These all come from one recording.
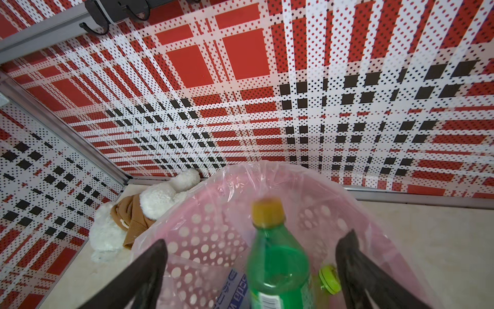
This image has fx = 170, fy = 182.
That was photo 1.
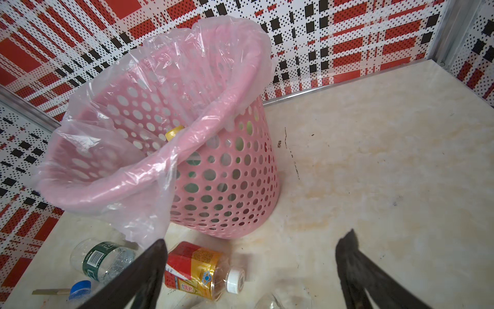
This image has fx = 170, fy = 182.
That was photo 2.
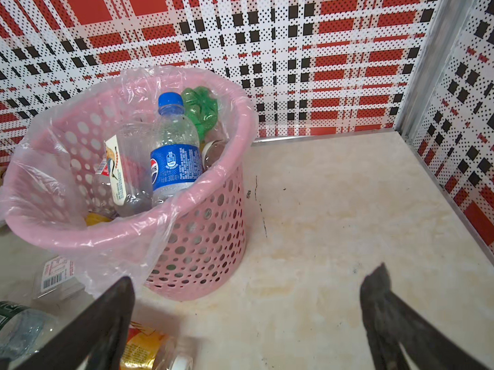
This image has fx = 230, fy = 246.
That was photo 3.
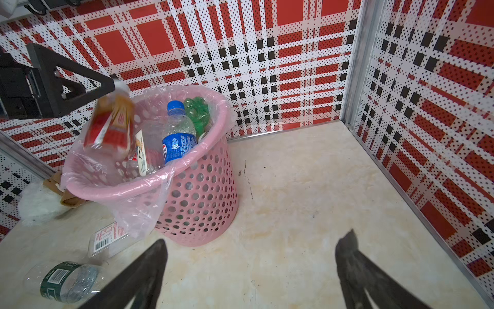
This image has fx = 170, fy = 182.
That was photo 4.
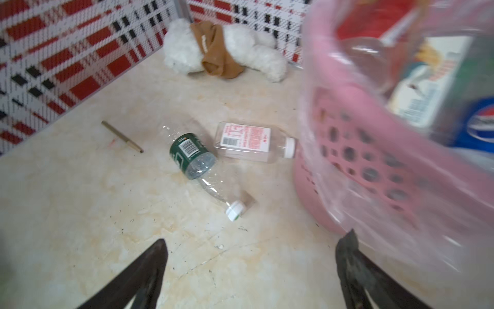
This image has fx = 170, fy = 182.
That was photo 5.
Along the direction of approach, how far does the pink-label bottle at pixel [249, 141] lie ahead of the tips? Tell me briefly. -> Estimated 10 inches.
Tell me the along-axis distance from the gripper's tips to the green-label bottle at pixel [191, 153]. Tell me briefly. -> Still 8 inches.
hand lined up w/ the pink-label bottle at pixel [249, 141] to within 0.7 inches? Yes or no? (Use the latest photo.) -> No.
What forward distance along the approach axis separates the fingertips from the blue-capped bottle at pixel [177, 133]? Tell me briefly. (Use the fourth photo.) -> 8 inches more.
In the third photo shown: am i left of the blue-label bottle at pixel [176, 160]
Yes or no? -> No.
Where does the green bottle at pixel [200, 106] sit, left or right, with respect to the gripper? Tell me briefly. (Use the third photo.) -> It's left for the green bottle at pixel [200, 106].
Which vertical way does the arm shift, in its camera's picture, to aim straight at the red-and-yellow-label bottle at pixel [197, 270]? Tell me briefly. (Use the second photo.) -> Down, as the camera sees it.
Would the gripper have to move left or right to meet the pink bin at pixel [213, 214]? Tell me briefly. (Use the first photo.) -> Looks like left.
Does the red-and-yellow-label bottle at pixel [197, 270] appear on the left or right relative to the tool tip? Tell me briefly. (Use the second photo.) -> For the red-and-yellow-label bottle at pixel [197, 270], it's left.
